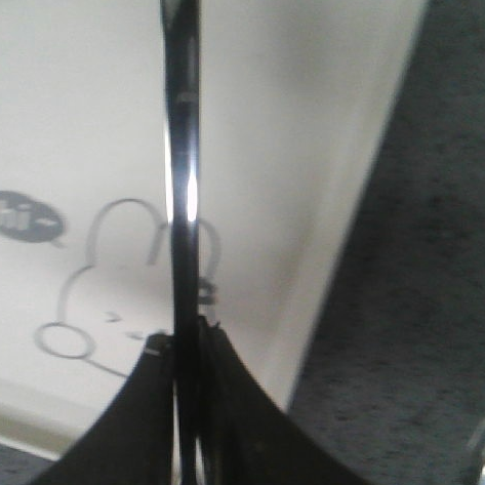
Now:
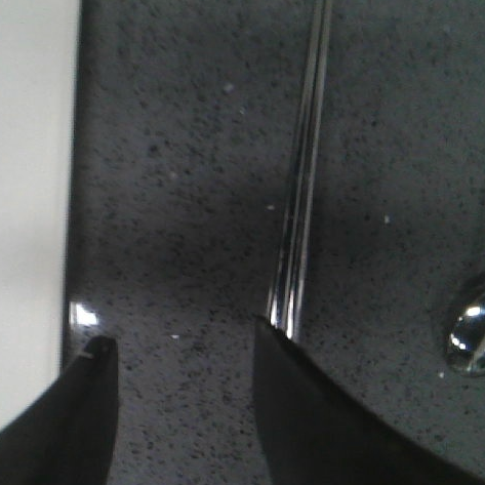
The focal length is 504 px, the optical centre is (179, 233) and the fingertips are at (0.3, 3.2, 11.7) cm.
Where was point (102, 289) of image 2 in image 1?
[334, 330]
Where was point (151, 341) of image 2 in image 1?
[369, 400]
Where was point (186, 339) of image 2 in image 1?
[406, 409]
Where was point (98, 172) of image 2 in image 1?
[372, 209]
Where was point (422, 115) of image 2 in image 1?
out of view
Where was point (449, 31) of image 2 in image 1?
out of view
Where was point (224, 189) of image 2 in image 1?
out of view
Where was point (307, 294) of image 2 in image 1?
out of view
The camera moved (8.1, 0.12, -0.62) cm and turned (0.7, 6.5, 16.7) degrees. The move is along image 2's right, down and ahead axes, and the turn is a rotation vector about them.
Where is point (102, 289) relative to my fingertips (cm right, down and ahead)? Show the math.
Match in image 1: (334, 330)
Lens distortion: small
With the camera's turn undone = (334, 330) rotated by (-0.7, -6.5, -16.7) degrees = (296, 294)
Shift in x = 296 - 102 = 194 px
Pixels from centre = 296 - 179 = 117 px
Depth = (focal length * move right - pixels from centre * move ahead) / shift = (504 * 8.1 - 117 * (-0.62)) / 194 = (4082.4 - (-72.54)) / 194 = 4154.94 / 194 = 21.4 cm
Right of the camera = (x - centre x) * depth / focal length = (102 - 179) * 21.4 / 504 = -3.3 cm
Down from the camera = (y - centre y) * depth / focal length = (289 - 233) * 21.4 / 504 = 2.4 cm
Offset = (right, down, depth) - fingertips = (-3.3, 2.4, 21.4) - (0.3, 3.2, 11.7) = (-3.6, -0.8, 9.7) cm
Between the fingers? no
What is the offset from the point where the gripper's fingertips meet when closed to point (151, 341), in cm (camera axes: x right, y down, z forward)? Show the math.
Match in image 1: (369, 400)
Lens distortion: small
With the camera's turn undone = (369, 400) rotated by (-0.7, -6.5, -16.7) degrees = (346, 349)
Shift in x = 346 - 151 = 195 px
Pixels from centre = 346 - 179 = 167 px
Depth = (focal length * move right - pixels from centre * move ahead) / shift = (504 * 8.1 - 167 * (-0.62)) / 195 = (4082.4 - (-103.54)) / 195 = 4185.94 / 195 = 21.5 cm
Right of the camera = (x - centre x) * depth / focal length = (151 - 179) * 21.5 / 504 = -1.2 cm
Down from the camera = (y - centre y) * depth / focal length = (341 - 233) * 21.5 / 504 = 4.6 cm
Offset = (right, down, depth) - fingertips = (-1.2, 4.6, 21.5) - (0.3, 3.2, 11.7) = (-1.5, 1.4, 9.8) cm
Between the fingers? no
